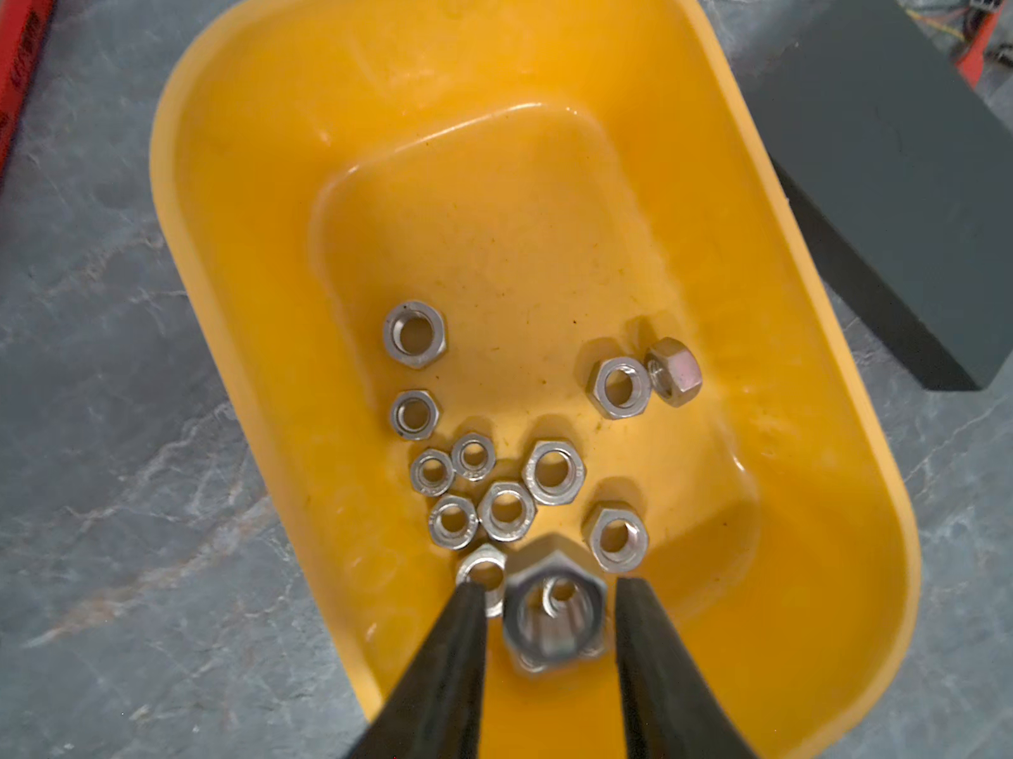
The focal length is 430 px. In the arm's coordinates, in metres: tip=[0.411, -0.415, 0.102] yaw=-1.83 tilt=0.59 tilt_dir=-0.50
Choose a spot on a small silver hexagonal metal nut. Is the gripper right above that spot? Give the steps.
Small silver hexagonal metal nut: at (624, 365)
Going straight down, the gripper lands at: (533, 582)
Gap right in the picture: about 0.046 m
Gap up in the picture: about 0.060 m
Picture right, in the arm's axes = (cos(yaw), sin(yaw)) = (cos(-1.83), sin(-1.83)) = (-0.256, -0.967)
Picture up, in the arm's axes = (-sin(yaw), cos(yaw)) = (0.967, -0.256)
Move = gap right * picture right + gap up * picture up = 0.046 * (-0.256, -0.967) + 0.060 * (0.967, -0.256) = (0.046, -0.060) m
New position = tip + move = (0.411, -0.415) + (0.046, -0.060) = (0.457, -0.475) m
Length of the move = sqrt(0.046^2 + (-0.060)^2) = 0.076 m
Lined up (within 0.02 m)? 0.076 >= 0.02, so no
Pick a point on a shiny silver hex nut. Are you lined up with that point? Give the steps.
Shiny silver hex nut: at (675, 372)
Going straight down, the gripper lands at: (533, 582)
Gap right in the picture: about 0.065 m
Gap up in the picture: about 0.056 m
Picture right, in the arm's axes = (cos(yaw), sin(yaw)) = (cos(-1.83), sin(-1.83)) = (-0.256, -0.967)
Picture up, in the arm's axes = (-sin(yaw), cos(yaw)) = (0.967, -0.256)
Move = gap right * picture right + gap up * picture up = 0.065 * (-0.256, -0.967) + 0.056 * (0.967, -0.256) = (0.038, -0.077) m
New position = tip + move = (0.411, -0.415) + (0.038, -0.077) = (0.449, -0.492) m
Length of the move = sqrt(0.038^2 + (-0.077)^2) = 0.086 m
Lined up (within 0.02 m)? 0.086 >= 0.02, so no
